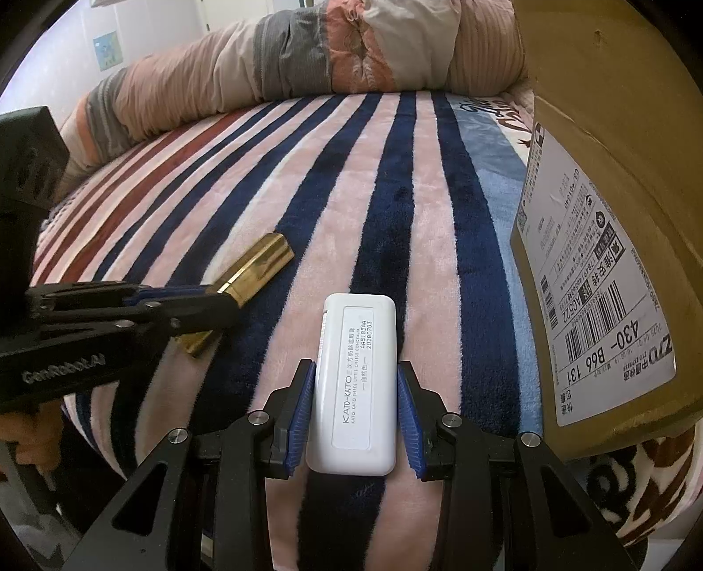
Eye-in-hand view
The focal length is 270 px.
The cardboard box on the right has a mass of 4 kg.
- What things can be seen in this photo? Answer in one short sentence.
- A white case, a gold object, a cardboard box, robot grippers, a striped cloth and a rolled-up quilt are in view.
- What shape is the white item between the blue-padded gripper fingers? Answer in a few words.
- A rectangle with rounded corners
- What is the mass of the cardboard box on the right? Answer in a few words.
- 4 kg
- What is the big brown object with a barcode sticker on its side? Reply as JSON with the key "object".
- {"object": "cardboard box"}
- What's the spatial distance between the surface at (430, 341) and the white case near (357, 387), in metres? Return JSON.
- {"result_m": 0.048}
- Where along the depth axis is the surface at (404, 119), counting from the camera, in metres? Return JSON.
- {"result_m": 0.331}
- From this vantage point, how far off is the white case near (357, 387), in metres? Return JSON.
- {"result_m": 0.103}
